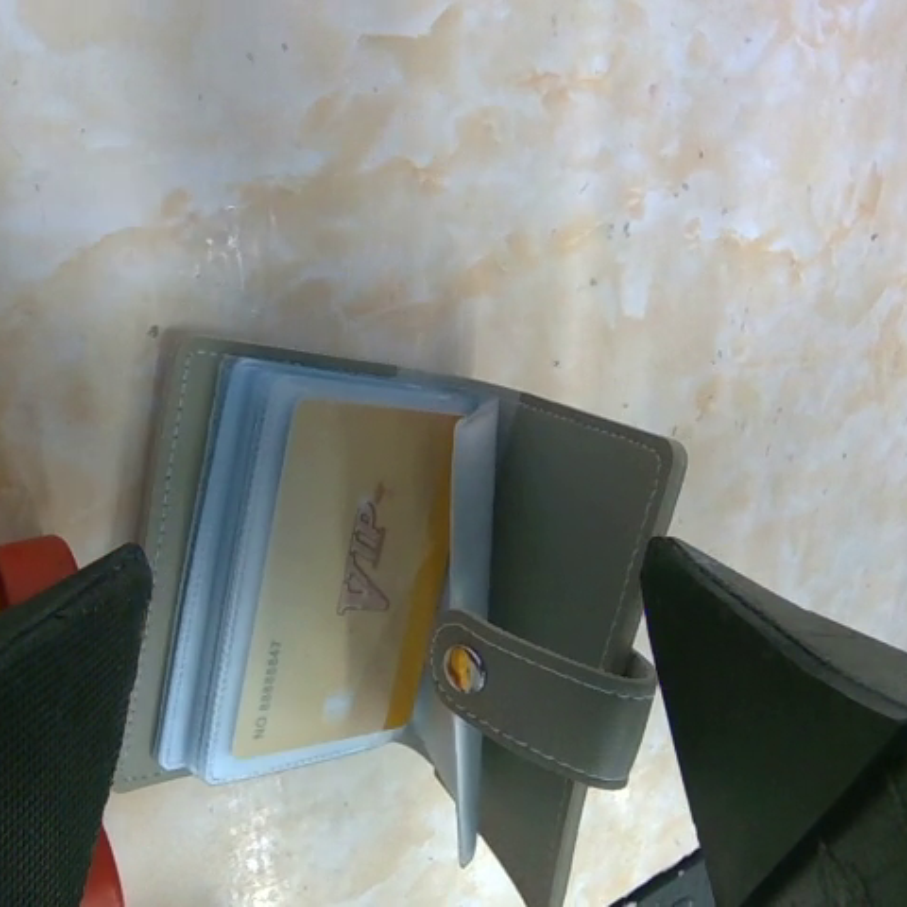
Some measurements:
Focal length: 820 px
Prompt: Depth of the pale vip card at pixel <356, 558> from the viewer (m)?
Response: approx. 0.18 metres

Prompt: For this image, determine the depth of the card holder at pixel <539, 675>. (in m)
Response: approx. 0.15 metres

